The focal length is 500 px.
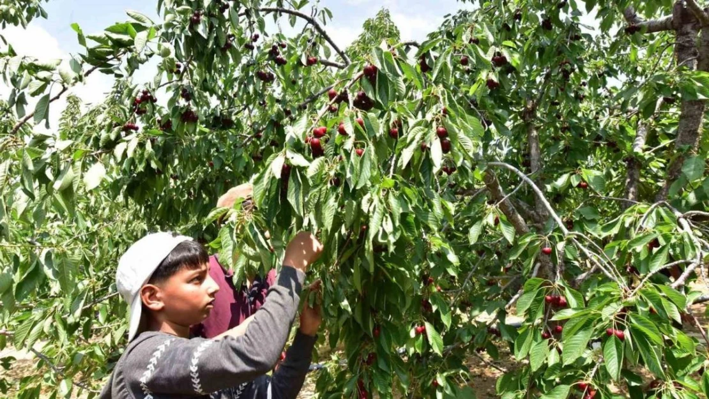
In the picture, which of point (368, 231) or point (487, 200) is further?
point (487, 200)

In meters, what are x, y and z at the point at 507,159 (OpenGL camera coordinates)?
(1.22, 0.32, -3.97)

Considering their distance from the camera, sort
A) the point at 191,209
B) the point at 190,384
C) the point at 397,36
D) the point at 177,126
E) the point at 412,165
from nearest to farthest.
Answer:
the point at 190,384 < the point at 412,165 < the point at 177,126 < the point at 191,209 < the point at 397,36

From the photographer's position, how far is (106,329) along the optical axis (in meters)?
3.68

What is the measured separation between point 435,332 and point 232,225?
1.30 metres

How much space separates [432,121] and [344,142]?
316 millimetres

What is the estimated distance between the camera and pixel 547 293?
7.24 ft

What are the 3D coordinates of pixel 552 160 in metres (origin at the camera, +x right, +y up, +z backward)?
(1.38, 0.27, -3.48)

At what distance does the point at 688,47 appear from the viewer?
3.00m

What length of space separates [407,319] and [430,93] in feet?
3.70

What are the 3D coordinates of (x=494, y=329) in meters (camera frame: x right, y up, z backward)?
(0.81, -0.76, -2.90)

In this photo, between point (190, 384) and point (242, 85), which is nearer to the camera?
point (190, 384)

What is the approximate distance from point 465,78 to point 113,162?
2.16 m

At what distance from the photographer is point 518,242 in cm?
224

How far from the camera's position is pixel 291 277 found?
126 cm

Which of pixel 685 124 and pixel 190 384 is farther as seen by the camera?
pixel 685 124

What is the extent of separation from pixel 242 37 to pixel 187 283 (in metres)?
2.36

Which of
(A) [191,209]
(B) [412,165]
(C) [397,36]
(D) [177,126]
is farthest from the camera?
(C) [397,36]

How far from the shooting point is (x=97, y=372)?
2963mm

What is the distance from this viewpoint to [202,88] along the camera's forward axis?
2725 mm

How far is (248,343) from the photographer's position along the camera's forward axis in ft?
3.71

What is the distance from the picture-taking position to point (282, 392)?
59.1 inches

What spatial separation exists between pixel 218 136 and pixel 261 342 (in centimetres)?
207
